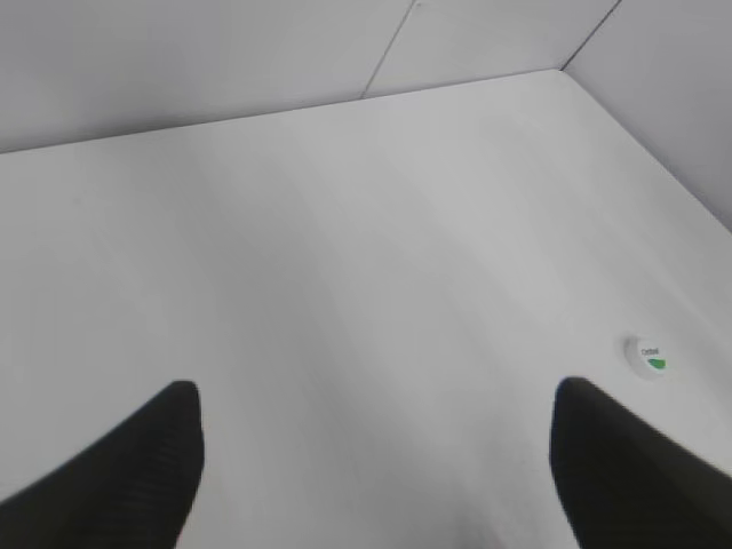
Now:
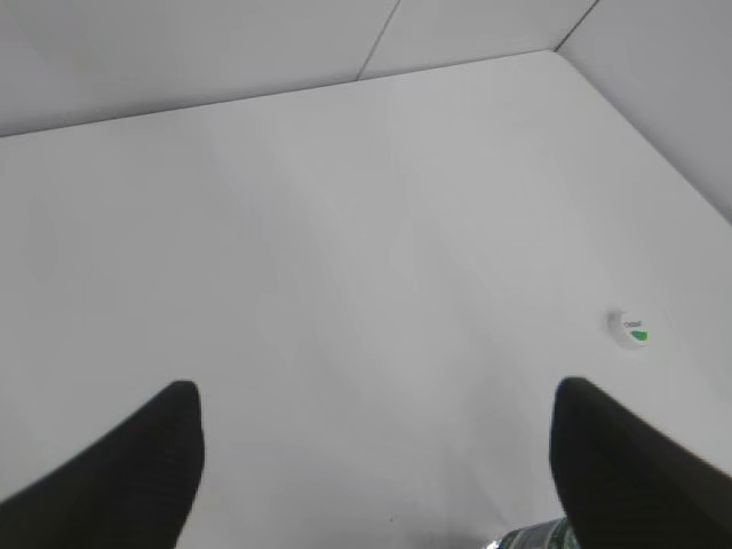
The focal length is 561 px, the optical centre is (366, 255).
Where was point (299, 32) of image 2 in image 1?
[303, 49]
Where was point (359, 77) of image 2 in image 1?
[364, 95]
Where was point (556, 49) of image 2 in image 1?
[562, 68]
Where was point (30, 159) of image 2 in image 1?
[20, 178]
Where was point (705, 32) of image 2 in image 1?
[715, 51]
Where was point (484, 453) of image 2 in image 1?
[498, 493]
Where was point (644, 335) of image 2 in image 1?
[662, 364]
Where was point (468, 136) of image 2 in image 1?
[476, 156]
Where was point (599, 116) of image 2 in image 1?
[608, 135]
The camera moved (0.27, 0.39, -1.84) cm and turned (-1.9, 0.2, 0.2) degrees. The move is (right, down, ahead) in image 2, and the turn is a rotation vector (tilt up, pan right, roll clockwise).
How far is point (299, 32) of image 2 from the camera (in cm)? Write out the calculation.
In image 1: (303, 49)
Lens distortion: small
Corrected for the turn = (303, 49) rotated by (1.9, -0.2, -0.2) degrees = (299, 28)
Shift in y = 28 - 32 = -4 px, too small to triangulate
Depth by eye ≈ 43.2 cm
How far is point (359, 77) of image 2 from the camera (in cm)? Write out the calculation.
In image 1: (364, 95)
Lens distortion: small
Corrected for the turn = (364, 95) rotated by (1.9, -0.2, -0.2) degrees = (361, 75)
Shift in x = 361 - 359 = 2 px, too small to triangulate
Depth by eye ≈ 53.9 cm
